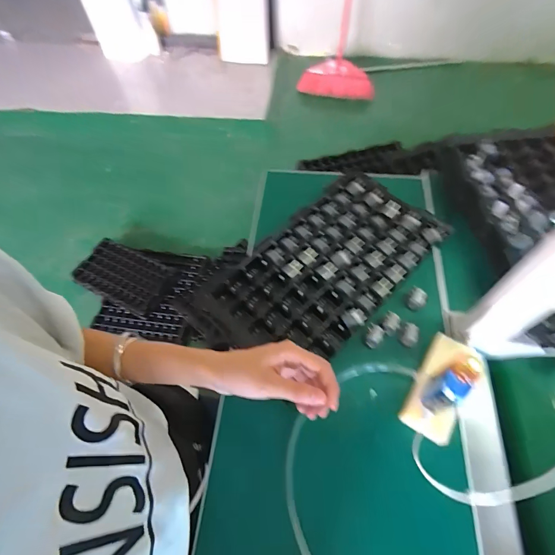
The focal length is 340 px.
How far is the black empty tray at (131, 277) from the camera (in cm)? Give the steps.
Endpoints: (89, 255), (164, 297)
Actual size ≈ 34.8 cm
Apparent size = √((164 - 89)² + (297 - 255)²) = 86 px
Distance from the camera = focal length × actual size / apparent size = 340 × 34.8 / 86 = 137.6 cm
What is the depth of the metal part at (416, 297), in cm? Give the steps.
Endpoints: (423, 289), (408, 309)
Actual size ≈ 3.4 cm
Apparent size = √((423 - 408)² + (309 - 289)²) = 25 px
Distance from the camera = focal length × actual size / apparent size = 340 × 3.4 / 25 = 46.2 cm
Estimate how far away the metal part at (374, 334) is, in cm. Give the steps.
Endpoints: (374, 323), (374, 348)
Actual size ≈ 3.3 cm
Apparent size = 348 - 323 = 25 px
Distance from the camera = focal length × actual size / apparent size = 340 × 3.3 / 25 = 44.9 cm
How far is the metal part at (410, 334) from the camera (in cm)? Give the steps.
Endpoints: (409, 322), (409, 347)
Actual size ≈ 3.4 cm
Apparent size = 347 - 322 = 25 px
Distance from the camera = focal length × actual size / apparent size = 340 × 3.4 / 25 = 46.2 cm
